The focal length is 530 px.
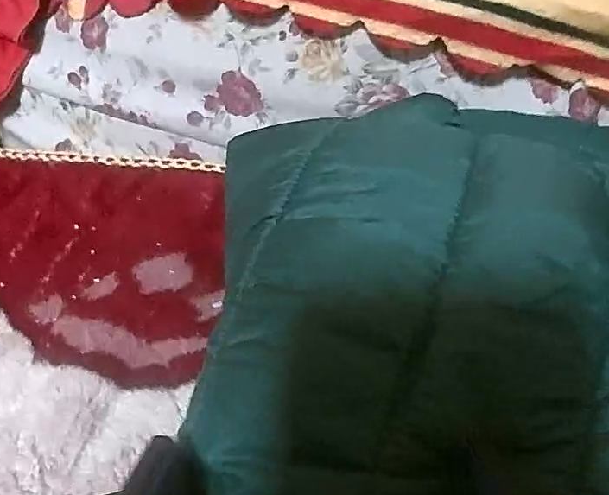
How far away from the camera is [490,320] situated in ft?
0.39

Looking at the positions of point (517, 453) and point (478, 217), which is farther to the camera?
point (478, 217)

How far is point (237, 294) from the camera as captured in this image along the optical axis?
0.14 metres

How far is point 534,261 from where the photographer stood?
0.13 metres

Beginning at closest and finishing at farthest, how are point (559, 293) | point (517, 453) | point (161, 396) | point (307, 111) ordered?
1. point (517, 453)
2. point (559, 293)
3. point (161, 396)
4. point (307, 111)

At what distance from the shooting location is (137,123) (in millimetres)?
281

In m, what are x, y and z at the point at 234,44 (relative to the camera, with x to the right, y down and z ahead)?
(-0.035, -0.103, 0.255)

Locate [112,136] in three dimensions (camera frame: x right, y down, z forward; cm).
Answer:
(-10.9, -6.6, 28.8)

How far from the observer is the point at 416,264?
0.431 feet

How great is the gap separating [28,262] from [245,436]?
0.18 meters

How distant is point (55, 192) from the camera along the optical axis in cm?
27.0

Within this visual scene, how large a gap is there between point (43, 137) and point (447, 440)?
29.0 cm

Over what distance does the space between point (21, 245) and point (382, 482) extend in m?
0.23

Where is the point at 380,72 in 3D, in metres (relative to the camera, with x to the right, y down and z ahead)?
(0.035, -0.085, 0.244)

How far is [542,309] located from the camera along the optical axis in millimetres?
118

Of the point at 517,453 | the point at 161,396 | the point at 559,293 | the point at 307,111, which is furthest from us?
the point at 307,111

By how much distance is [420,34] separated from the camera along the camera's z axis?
0.23 m

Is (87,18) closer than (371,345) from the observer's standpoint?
No

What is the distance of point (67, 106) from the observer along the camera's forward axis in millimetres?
286

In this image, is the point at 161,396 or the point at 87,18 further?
the point at 87,18

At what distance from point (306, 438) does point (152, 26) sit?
236 millimetres

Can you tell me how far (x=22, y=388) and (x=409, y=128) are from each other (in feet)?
0.57

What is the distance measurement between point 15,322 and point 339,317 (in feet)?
0.53
